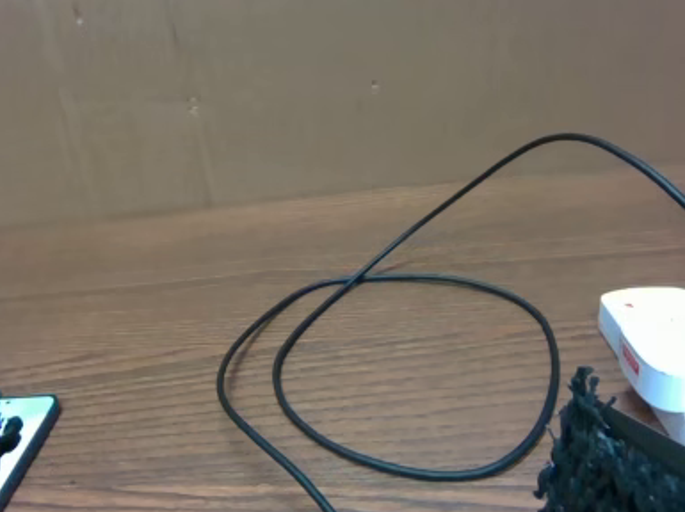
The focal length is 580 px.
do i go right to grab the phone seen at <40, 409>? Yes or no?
no
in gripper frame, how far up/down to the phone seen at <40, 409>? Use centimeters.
20.5 cm down
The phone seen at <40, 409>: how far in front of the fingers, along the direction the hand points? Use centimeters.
21.8 cm
